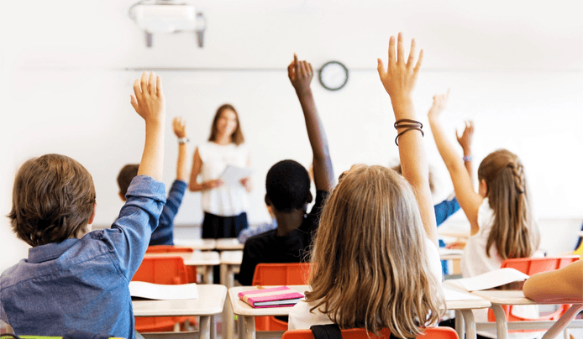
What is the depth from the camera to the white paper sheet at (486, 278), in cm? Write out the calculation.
Opposite edges: (444, 282), (529, 276)
True span across the line of sight ~ 29.8 cm
Span in the image = sqrt((529 - 444)**2 + (282 - 276)**2) = 85 px
Focal length ~ 480 px
Depth = focal length * true span / span in the image = 480 * 29.8 / 85 = 168.3 cm
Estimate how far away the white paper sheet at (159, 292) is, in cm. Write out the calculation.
Opposite edges: (129, 289), (197, 292)
True span across the line of sight ~ 23.0 cm
Span in the image = sqrt((197 - 129)**2 + (292 - 289)**2) = 68 px
Depth = focal length * true span / span in the image = 480 * 23.0 / 68 = 162.4 cm
